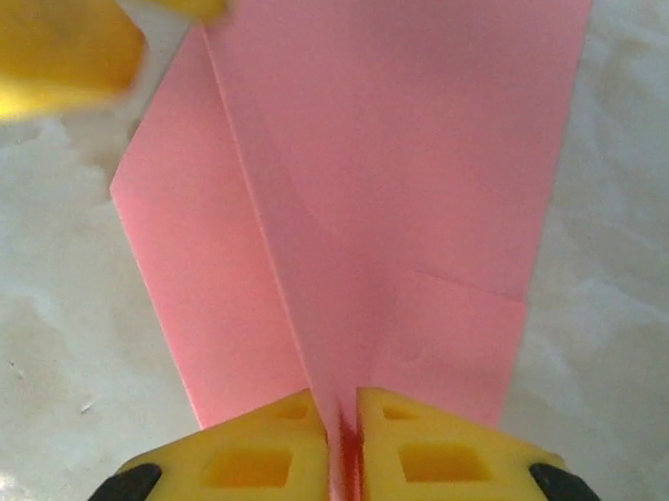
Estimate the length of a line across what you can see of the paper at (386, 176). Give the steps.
Real span ≈ 9.7 cm
Edges: (141, 125), (544, 210)
Span in the image = √((544 - 141)² + (210 - 125)²) = 412 px
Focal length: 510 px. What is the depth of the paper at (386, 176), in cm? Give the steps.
Distance = focal length · real span / span in the image = 510 · 9.7 / 412 = 12.0 cm
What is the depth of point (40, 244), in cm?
11.5
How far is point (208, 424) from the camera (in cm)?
10.1
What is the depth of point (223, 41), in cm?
12.9
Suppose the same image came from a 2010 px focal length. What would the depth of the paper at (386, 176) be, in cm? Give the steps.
Distance = focal length · real span / span in the image = 2010 · 9.7 / 412 = 47.3 cm
